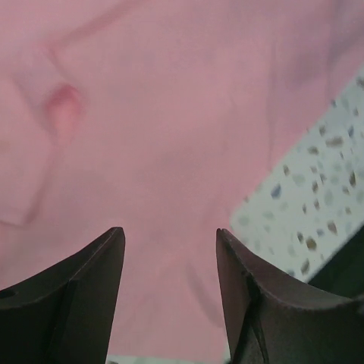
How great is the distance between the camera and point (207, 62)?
12.93 inches

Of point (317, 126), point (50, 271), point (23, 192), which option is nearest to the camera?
point (50, 271)

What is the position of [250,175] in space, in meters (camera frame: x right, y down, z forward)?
(0.080, -0.008, 0.348)

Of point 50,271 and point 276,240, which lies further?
point 276,240

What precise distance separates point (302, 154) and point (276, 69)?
0.110m

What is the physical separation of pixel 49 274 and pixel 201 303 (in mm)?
271

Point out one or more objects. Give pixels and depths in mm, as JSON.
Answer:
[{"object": "light pink cotton t-shirt", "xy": [166, 113], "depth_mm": 313}]

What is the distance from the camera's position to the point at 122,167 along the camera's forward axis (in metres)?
0.298

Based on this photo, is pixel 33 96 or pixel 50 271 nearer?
pixel 50 271

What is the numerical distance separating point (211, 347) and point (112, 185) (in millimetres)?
215

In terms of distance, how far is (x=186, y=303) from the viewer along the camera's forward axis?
0.322 metres

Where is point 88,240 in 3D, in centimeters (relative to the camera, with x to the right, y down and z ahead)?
(-9.1, 5.7, 28.7)

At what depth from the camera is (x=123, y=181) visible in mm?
298

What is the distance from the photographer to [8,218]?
0.864 feet

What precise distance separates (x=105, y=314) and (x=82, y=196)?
191 millimetres

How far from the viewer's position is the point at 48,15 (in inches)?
10.78

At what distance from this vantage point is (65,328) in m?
0.072

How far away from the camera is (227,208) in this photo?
33.8 centimetres
